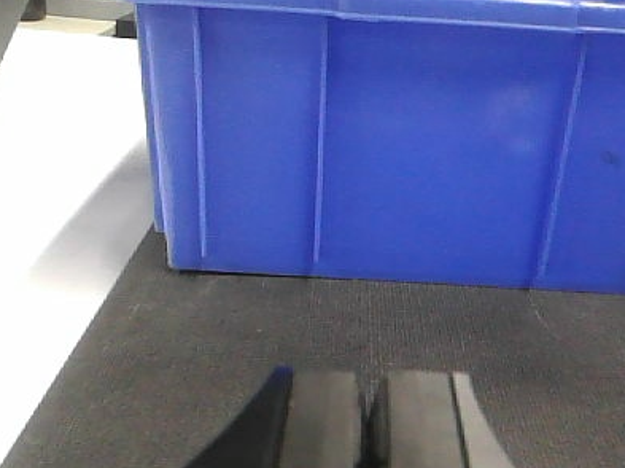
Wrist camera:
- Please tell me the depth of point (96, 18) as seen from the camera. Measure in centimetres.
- Roughly 139.0 cm from the viewpoint.
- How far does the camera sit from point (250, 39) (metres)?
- Looks like 0.413 m.
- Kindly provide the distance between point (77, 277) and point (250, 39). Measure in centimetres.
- Looks like 18.1 cm.
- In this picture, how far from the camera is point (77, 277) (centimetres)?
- Roughly 48.2 cm from the viewpoint.
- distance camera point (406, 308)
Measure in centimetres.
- 44.9 cm or so.
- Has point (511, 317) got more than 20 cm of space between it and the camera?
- yes
